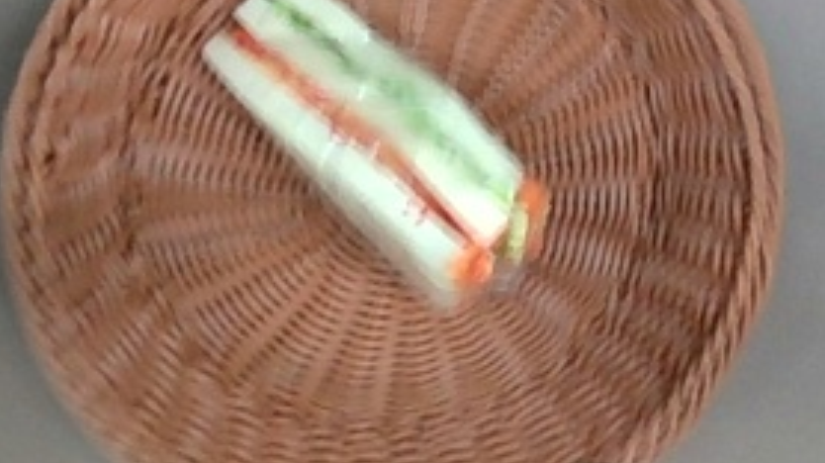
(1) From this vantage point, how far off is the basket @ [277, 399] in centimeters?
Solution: 48.7
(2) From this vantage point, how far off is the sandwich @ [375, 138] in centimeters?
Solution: 40.1
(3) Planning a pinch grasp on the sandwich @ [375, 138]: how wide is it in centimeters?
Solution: 5.7
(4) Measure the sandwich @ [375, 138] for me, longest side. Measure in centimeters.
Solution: 14.5
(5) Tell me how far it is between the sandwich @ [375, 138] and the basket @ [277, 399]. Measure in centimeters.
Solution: 14.9
